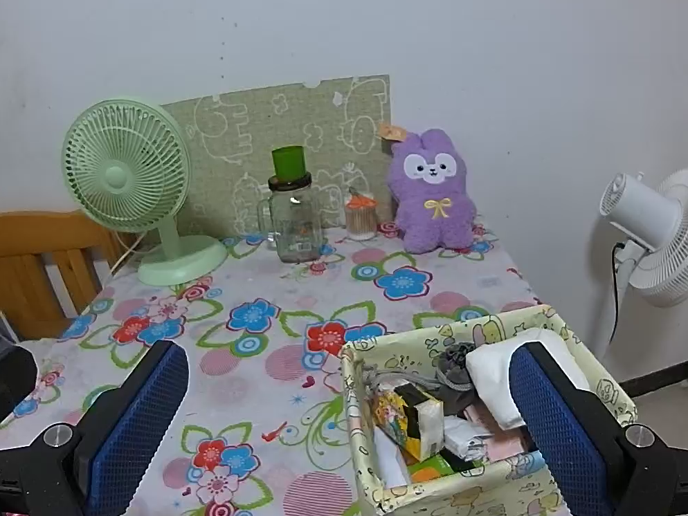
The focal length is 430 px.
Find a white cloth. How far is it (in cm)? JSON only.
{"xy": [487, 364], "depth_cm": 29.4}
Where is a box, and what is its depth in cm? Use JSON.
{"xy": [491, 496], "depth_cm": 22.3}
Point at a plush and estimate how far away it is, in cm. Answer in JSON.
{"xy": [437, 212], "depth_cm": 68.2}
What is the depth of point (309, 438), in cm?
37.2
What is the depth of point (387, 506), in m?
0.205
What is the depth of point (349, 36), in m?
0.709
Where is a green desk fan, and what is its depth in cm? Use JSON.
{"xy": [126, 158], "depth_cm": 55.4}
